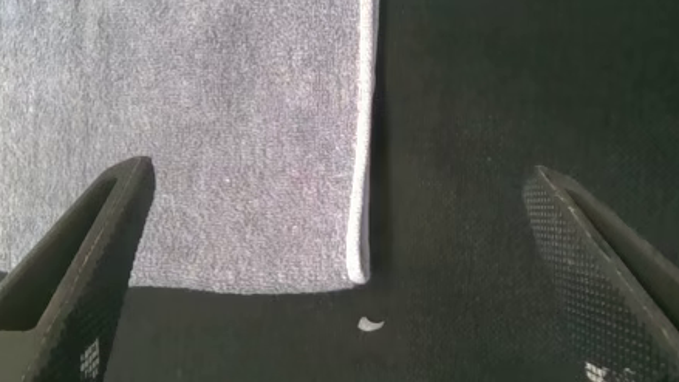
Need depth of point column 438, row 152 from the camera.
roughly 22.1 cm
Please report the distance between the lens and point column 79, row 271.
roughly 8.4 cm
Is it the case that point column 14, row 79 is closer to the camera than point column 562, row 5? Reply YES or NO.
NO
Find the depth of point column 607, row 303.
roughly 9.3 cm
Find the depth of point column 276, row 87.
roughly 23.1 cm
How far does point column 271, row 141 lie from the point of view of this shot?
roughly 23.1 cm
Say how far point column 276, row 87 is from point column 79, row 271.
roughly 16.0 cm
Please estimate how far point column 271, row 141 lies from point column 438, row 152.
roughly 7.5 cm
